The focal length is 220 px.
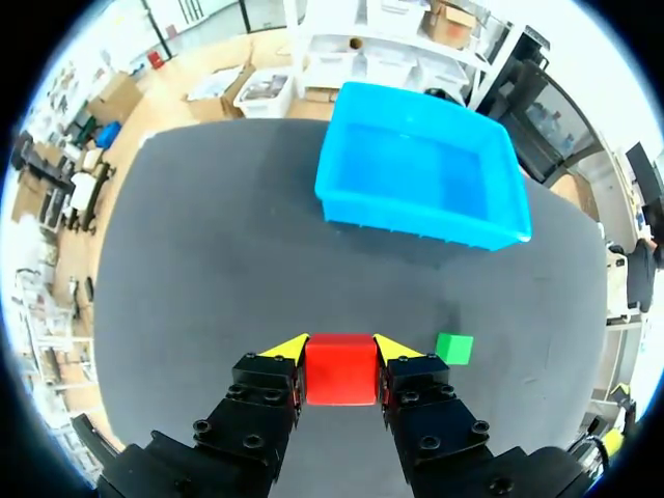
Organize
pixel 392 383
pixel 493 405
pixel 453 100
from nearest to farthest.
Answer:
pixel 392 383, pixel 493 405, pixel 453 100

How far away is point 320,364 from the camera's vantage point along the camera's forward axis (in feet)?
0.311

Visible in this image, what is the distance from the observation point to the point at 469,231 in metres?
0.192

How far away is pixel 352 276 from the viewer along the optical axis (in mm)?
224

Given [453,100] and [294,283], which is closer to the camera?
[294,283]

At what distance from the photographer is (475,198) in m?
0.250

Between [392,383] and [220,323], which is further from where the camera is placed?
[220,323]

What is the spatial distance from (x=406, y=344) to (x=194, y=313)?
24.0 centimetres

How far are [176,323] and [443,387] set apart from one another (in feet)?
0.902

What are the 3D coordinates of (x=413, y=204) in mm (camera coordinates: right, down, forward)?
(58, -40, 167)

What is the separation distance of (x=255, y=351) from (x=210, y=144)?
288 millimetres

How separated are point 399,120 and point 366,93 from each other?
61mm

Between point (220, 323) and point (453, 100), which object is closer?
point (220, 323)

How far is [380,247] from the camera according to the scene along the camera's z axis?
23.2 centimetres

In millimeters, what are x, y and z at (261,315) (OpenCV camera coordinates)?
(-82, 64, 211)

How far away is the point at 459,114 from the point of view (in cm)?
20.8

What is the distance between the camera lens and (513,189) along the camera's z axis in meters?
0.191

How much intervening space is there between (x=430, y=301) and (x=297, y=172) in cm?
21.4

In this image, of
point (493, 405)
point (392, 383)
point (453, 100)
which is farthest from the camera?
point (453, 100)

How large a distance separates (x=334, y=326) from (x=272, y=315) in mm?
65

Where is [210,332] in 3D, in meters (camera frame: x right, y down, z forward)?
(-0.147, 0.088, 0.202)

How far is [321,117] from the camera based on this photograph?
1169mm

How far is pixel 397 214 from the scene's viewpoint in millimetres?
187
